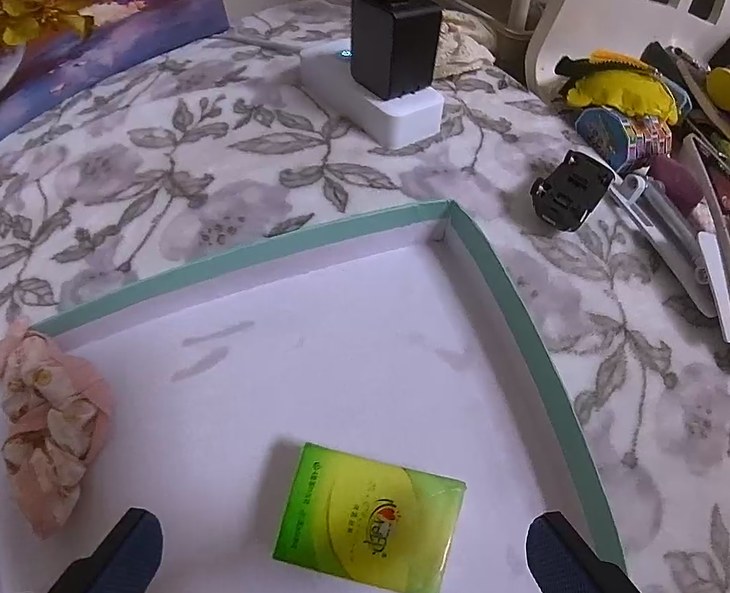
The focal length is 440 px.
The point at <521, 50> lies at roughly 376 millimeters from the camera.
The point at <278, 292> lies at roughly 217 millimeters from the camera.
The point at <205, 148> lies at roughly 282 millimeters from the camera.
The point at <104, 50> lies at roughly 335 millimeters from the camera.
